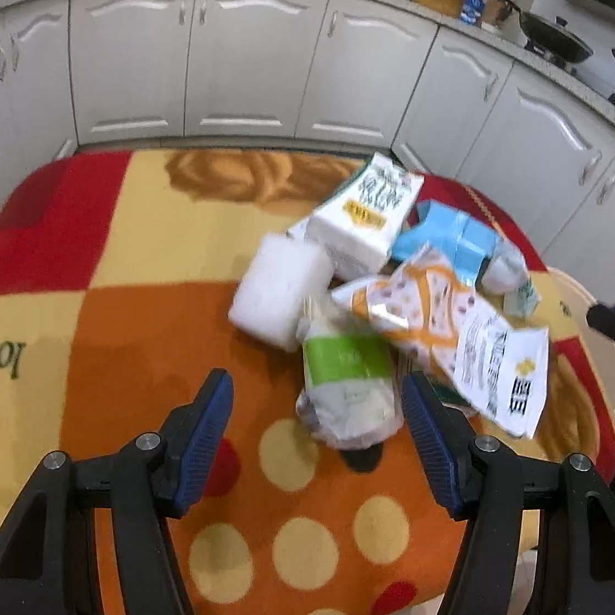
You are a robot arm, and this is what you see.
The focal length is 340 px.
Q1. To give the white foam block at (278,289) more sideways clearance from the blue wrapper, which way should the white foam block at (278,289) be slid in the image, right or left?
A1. left

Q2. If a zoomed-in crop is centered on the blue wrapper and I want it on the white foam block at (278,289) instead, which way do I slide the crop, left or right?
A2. left

